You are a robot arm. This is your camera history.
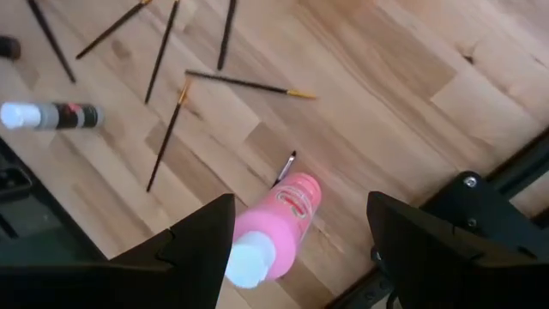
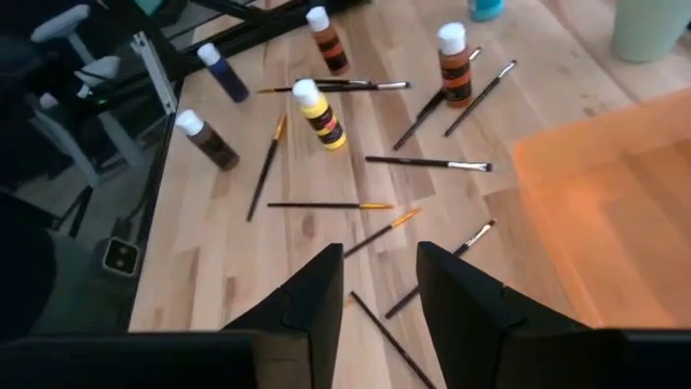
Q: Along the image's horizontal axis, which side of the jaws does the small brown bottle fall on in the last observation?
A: Left
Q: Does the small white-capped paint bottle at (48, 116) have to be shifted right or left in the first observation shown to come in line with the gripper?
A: Right
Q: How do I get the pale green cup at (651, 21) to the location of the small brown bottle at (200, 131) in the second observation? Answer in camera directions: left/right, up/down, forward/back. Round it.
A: Left 19 inches / down 4 inches / forward 4 inches
